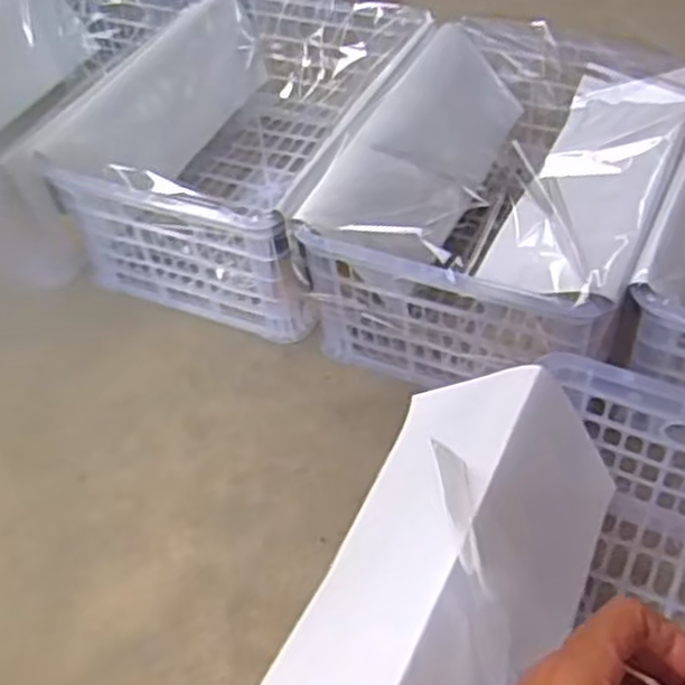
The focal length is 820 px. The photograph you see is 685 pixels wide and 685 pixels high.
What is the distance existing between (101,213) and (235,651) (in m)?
0.48

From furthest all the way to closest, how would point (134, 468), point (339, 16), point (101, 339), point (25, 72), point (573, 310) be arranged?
point (25, 72)
point (339, 16)
point (101, 339)
point (134, 468)
point (573, 310)

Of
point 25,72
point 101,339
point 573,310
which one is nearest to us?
point 573,310

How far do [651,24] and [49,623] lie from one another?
1.16 m

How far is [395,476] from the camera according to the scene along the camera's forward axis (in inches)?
25.21

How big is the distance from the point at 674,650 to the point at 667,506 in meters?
0.40

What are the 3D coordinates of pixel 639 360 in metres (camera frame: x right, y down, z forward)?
(0.267, 0.017, 0.727)

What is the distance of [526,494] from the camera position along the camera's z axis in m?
0.59

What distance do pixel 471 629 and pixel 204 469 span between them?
1.275 feet

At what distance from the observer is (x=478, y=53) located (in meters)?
1.00

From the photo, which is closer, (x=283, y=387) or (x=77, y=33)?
(x=283, y=387)

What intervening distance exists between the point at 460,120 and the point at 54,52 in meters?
0.62

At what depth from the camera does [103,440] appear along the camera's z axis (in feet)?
2.79

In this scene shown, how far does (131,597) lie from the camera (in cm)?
74.3

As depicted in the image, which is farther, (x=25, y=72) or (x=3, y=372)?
(x=25, y=72)

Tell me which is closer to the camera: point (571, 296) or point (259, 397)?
point (571, 296)

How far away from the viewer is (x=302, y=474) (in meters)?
0.81

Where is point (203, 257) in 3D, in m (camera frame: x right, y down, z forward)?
(-0.150, -0.091, 0.897)

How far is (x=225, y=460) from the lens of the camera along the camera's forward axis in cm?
83.5

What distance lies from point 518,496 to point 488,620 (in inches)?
3.76

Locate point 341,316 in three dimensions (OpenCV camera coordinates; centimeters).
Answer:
(0.0, -2.6, 83.8)

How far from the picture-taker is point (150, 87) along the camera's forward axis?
3.338ft

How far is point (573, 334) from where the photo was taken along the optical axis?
2.380ft
